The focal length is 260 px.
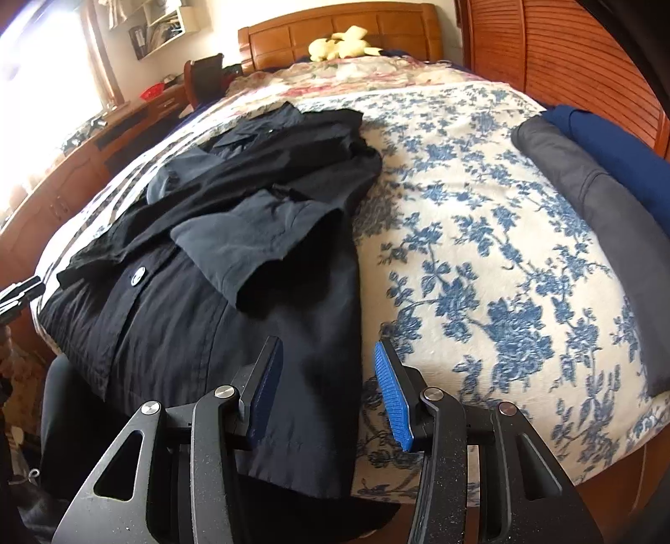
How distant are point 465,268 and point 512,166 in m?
0.23

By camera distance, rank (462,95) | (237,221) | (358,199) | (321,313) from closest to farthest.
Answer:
1. (321,313)
2. (237,221)
3. (358,199)
4. (462,95)

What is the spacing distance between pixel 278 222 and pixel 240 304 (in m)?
0.07

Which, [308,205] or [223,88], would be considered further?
[223,88]

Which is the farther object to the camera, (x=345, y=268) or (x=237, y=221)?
(x=237, y=221)

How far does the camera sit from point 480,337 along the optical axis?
0.13m

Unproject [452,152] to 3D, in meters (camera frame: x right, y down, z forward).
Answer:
(0.184, -0.184, 0.315)

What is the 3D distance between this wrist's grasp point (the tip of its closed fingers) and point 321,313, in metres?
0.03

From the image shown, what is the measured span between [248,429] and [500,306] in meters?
0.16

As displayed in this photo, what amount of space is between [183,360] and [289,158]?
25.4cm

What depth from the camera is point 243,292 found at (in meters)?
0.17

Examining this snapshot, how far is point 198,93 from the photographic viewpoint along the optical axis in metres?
1.06

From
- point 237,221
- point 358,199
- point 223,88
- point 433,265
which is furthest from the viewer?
point 223,88

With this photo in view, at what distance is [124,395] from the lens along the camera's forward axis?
5.55 inches

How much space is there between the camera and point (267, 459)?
0.10 metres

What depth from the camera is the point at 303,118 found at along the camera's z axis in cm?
45.8

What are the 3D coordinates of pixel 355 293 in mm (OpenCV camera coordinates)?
(17, 9, 158)

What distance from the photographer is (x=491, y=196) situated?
0.23 metres

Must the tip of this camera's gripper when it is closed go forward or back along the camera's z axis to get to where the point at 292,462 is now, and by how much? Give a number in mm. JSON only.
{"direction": "back", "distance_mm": 28}

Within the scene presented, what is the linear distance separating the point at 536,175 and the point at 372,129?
0.29 metres

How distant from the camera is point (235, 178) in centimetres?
28.7

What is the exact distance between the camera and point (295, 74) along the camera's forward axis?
1156 millimetres

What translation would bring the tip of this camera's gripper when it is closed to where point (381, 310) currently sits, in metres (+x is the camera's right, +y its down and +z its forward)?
(0.032, -0.016, 0.029)

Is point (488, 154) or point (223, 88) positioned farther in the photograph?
point (223, 88)

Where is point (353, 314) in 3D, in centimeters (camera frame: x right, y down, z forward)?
(1.5, 2.1, 14.8)

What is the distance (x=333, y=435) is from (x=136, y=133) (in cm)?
183.6

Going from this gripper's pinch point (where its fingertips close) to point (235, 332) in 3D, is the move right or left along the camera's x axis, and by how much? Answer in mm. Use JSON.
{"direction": "left", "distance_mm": 60}
